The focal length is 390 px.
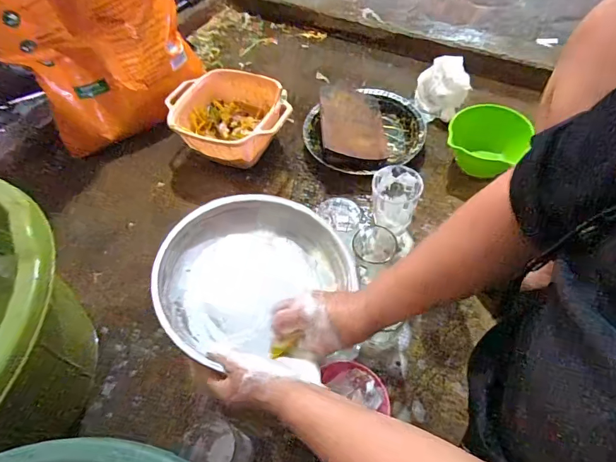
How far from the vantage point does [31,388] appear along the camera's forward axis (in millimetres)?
614

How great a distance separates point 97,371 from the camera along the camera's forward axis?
0.680 meters

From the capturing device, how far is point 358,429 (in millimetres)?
338

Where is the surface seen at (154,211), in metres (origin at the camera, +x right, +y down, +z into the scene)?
(-0.353, -0.046, 0.890)

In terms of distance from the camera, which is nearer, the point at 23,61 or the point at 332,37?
the point at 23,61

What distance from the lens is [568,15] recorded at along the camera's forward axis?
1190 millimetres

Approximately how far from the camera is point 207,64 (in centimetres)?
117.1

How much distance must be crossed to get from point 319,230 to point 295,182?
335mm

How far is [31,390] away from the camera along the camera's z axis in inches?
24.11

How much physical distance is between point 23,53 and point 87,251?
1.435 feet

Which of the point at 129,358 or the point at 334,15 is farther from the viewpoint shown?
the point at 334,15

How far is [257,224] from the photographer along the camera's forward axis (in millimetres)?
569

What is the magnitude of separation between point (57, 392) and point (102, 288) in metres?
0.215

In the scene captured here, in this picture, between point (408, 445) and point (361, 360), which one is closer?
point (408, 445)

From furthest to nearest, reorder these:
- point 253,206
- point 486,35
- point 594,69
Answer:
point 486,35 → point 253,206 → point 594,69

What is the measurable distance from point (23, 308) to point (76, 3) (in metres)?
0.691

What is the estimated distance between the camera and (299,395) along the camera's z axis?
371mm

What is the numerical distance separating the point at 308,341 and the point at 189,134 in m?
0.560

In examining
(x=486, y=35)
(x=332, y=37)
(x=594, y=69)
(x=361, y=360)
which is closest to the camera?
(x=594, y=69)

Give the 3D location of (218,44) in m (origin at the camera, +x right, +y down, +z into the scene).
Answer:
(-0.279, -0.583, 1.213)

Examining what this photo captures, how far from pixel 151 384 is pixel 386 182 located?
54.3 centimetres

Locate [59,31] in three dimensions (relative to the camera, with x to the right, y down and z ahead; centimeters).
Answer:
(-53.6, -43.1, 83.7)

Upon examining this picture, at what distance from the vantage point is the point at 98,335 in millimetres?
723
